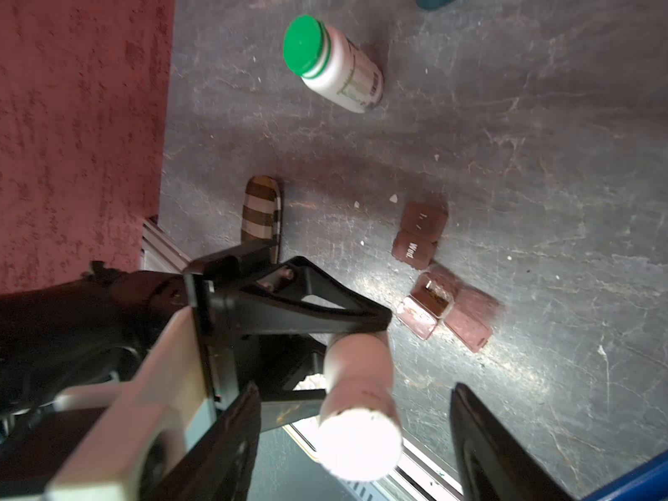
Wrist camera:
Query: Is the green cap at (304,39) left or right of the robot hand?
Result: left
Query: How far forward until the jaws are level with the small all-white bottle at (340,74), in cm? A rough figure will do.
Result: approximately 22 cm
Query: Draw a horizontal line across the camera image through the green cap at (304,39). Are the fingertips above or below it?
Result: below
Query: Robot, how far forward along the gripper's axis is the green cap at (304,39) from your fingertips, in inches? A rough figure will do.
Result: approximately 8 in
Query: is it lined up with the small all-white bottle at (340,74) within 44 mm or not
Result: no
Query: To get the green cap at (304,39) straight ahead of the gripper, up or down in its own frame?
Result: up
